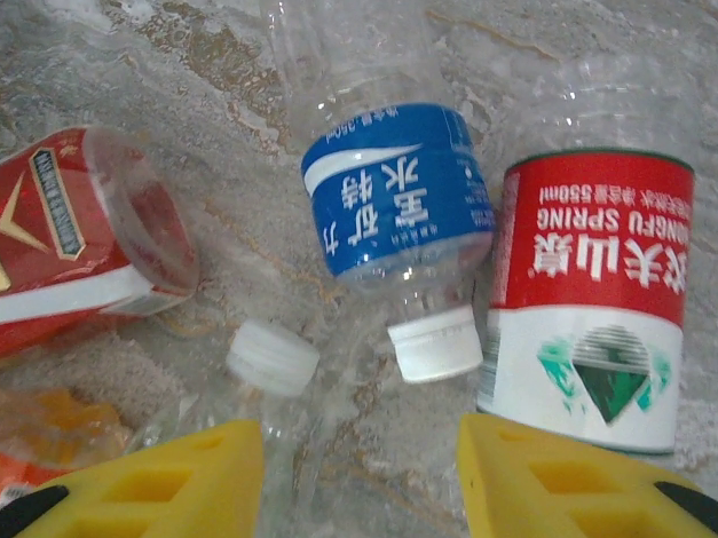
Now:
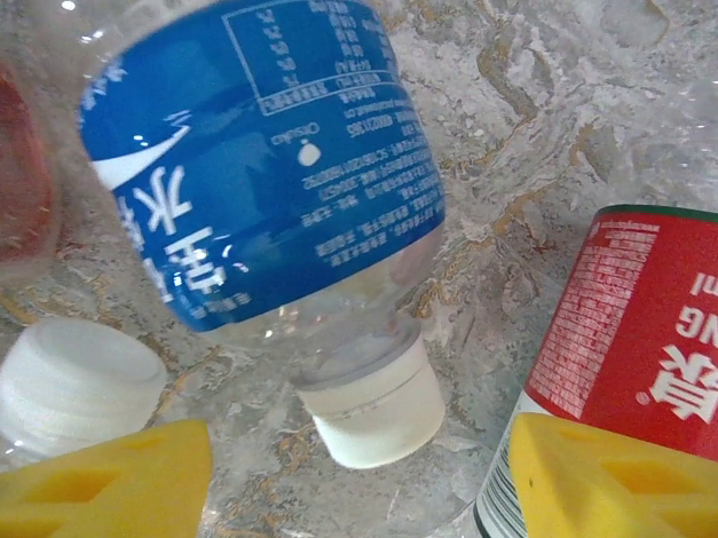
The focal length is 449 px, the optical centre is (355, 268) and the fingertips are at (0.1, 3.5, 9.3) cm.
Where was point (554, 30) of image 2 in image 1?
[480, 85]
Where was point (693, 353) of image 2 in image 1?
[548, 233]
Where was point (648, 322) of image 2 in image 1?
[525, 226]
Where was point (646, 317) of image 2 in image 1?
[523, 224]
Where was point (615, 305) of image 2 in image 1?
[511, 225]
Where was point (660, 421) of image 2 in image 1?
[541, 285]
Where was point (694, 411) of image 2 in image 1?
[557, 267]
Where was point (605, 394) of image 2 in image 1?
[513, 279]
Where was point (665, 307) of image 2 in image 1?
[530, 214]
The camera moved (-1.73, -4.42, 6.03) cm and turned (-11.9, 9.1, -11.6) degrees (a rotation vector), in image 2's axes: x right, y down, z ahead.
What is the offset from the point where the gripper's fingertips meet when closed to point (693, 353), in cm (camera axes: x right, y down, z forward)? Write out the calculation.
In image 1: (548, 233)
Lens distortion: small
With the camera's turn undone = (548, 233) rotated by (11.9, -9.1, 11.6) degrees = (485, 174)
Disparity in x = 485 − 693 = -208 px
Pixels from centre = 485 − 355 = 130 px
Depth = (focal length × move right − pixels from centre × move ahead) ÷ disparity = (449 × (-1.73) − 130 × 6.03) ÷ (-208) = (-776.77 − 783.9) ÷ (-208) = -1560.67 ÷ (-208) = 7.5 cm
Right of the camera = (x − centre x) × depth ÷ focal length = (693 − 355) × 7.5 ÷ 449 = 5.6 cm
Down from the camera = (y − centre y) × depth ÷ focal length = (353 − 268) × 7.5 ÷ 449 = 1.4 cm
From the fingertips = (right, down, depth) − fingertips = (5.6, 1.4, 7.5) − (0.1, 3.5, 9.3) = (5.5, -2.1, -1.8) cm
If I closed now, would that point be between the fingertips? no
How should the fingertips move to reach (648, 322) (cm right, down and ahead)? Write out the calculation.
In image 1: (525, 226)
Lens distortion: small
With the camera's turn undone = (525, 226) rotated by (11.9, -9.1, 11.6) degrees = (466, 162)
Disparity in x = 466 − 648 = -182 px
Pixels from centre = 466 − 355 = 111 px
Depth = (focal length × move right − pixels from centre × move ahead) ÷ disparity = (449 × (-1.73) − 111 × 6.03) ÷ (-182) = (-776.77 − 669.33) ÷ (-182) = -1446.1 ÷ (-182) = 7.9 cm
Right of the camera = (x − centre x) × depth ÷ focal length = (648 − 355) × 7.9 ÷ 449 = 5.2 cm
Down from the camera = (y − centre y) × depth ÷ focal length = (322 − 268) × 7.9 ÷ 449 = 1.0 cm
From the fingertips = (right, down, depth) − fingertips = (5.2, 1.0, 7.9) − (0.1, 3.5, 9.3) = (5.1, -2.5, -1.4) cm
If I closed now, would that point be between the fingertips? no
